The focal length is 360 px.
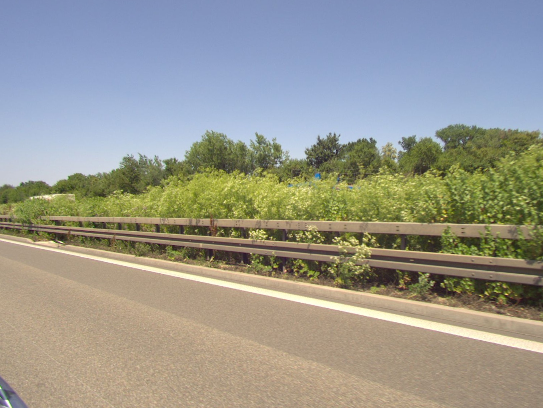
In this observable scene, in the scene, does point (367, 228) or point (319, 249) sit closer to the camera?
point (367, 228)

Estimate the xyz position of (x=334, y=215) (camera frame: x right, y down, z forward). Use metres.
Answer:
(1.22, 0.22, 6.94)

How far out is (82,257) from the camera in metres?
11.8

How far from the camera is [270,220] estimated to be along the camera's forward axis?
25.6 ft

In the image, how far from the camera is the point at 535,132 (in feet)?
88.2

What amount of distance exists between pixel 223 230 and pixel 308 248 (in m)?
3.07

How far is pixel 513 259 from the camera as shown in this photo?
14.9 feet

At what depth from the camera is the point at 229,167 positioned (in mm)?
50605

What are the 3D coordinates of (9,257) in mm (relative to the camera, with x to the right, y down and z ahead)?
(-8555, 1696, 12184)

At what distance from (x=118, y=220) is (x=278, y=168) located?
33.4 m

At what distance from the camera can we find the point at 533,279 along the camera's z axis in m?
4.39

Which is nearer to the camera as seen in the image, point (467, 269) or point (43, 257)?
point (467, 269)

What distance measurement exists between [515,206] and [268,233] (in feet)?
15.5

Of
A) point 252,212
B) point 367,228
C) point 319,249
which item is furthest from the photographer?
point 252,212

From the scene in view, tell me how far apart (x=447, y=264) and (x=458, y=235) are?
2.60 ft

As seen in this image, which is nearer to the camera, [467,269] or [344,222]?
[467,269]

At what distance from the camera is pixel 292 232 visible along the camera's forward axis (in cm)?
798

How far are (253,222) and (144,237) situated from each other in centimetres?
460

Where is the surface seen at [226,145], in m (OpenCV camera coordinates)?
(-6.05, -7.67, 49.46)

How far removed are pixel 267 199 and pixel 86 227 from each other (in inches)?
438

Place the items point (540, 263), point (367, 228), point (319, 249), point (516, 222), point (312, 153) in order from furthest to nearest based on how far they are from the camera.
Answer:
point (312, 153) > point (319, 249) > point (367, 228) > point (516, 222) > point (540, 263)

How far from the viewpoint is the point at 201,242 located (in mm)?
9253

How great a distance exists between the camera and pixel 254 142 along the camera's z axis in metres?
46.5
